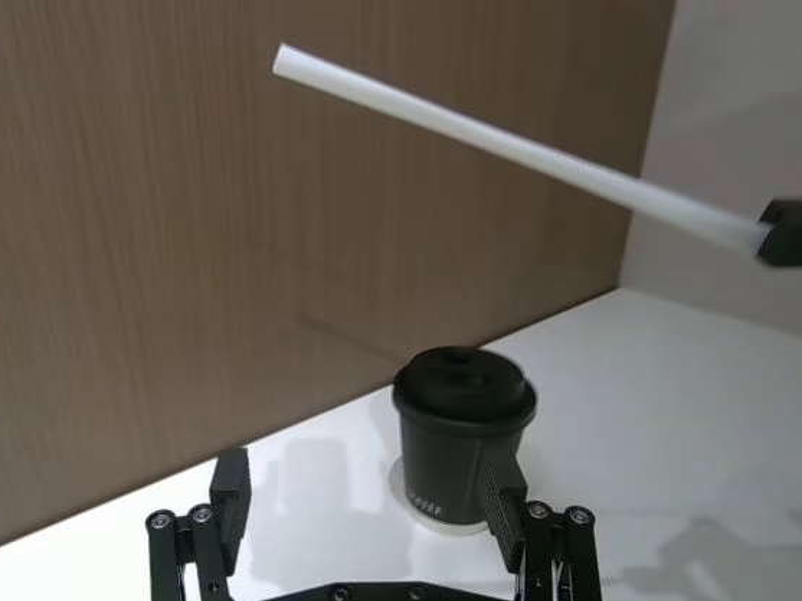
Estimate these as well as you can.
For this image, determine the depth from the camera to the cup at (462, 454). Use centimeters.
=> The depth is 32.1 cm.
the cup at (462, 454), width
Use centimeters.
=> Looks like 6.9 cm.
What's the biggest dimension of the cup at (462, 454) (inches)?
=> 4.3 in.
